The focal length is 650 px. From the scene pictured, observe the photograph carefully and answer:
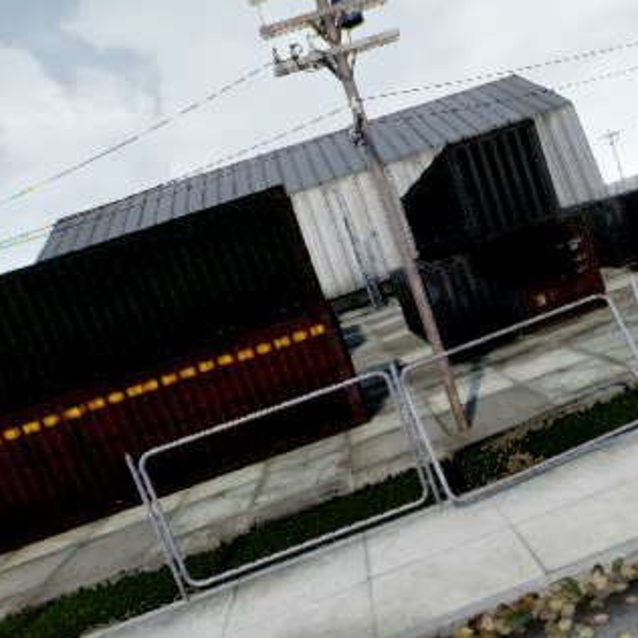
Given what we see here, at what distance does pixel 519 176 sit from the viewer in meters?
17.5

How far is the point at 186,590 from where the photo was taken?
10234 millimetres

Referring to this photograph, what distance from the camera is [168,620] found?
890 cm

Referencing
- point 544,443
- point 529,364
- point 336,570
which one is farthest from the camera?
point 529,364

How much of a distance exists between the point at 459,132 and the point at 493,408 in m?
47.3

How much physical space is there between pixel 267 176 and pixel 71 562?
50.5 meters

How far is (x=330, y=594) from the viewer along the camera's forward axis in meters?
7.81

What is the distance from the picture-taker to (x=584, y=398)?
37.3 feet

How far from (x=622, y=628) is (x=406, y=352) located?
19245 millimetres

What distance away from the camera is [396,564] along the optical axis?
7895 mm

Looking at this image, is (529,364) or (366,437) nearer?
(366,437)

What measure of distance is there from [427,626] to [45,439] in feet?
39.3

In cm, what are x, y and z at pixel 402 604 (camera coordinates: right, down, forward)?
(94, 313, 692)

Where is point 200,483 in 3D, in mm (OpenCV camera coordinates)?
(-2688, 3917, 15798)

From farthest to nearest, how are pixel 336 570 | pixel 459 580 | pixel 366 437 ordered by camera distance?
pixel 366 437
pixel 336 570
pixel 459 580

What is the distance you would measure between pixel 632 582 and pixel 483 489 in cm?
283

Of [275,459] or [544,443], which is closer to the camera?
[544,443]

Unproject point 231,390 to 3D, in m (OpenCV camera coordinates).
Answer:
(-1.97, 1.71, 15.71)

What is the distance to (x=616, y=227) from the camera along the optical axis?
26.3m

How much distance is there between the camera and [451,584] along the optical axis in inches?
272

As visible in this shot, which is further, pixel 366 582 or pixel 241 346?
pixel 241 346

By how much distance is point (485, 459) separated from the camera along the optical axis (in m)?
10.7

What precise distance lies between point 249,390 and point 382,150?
45814 millimetres
